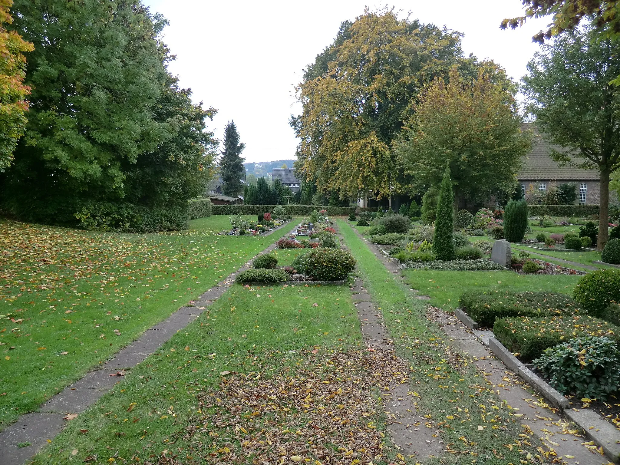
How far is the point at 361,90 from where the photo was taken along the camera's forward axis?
27719 mm

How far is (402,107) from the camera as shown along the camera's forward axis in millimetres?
27906

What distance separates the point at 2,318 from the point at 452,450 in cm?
689

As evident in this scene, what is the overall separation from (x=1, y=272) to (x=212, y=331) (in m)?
6.14

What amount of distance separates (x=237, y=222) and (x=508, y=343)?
16.7 m

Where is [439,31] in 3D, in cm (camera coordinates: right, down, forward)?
(1051, -1634, 2833)

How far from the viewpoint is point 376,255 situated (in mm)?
13812

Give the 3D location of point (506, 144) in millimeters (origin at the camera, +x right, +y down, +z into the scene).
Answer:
(9607, -4289, 17062)

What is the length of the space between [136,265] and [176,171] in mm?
11377

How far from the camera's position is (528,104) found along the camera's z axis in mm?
14109

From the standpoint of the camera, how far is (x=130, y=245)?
1333cm

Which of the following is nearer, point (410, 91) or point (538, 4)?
point (538, 4)

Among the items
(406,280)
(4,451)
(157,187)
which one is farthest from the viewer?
(157,187)

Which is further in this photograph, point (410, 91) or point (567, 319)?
point (410, 91)

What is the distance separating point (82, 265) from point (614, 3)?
1211 centimetres

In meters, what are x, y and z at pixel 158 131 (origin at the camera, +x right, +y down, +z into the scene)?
(-7.16, -4.75, 16.45)

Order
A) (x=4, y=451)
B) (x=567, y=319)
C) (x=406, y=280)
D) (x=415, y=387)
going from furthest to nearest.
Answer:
(x=406, y=280)
(x=567, y=319)
(x=415, y=387)
(x=4, y=451)

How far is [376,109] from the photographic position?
3133 centimetres

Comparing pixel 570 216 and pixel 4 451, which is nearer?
pixel 4 451

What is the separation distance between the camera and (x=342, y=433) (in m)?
3.22

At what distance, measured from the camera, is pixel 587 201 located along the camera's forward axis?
34000 mm

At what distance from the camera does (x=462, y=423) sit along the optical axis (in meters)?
3.43

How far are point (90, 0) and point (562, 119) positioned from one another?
1907 cm
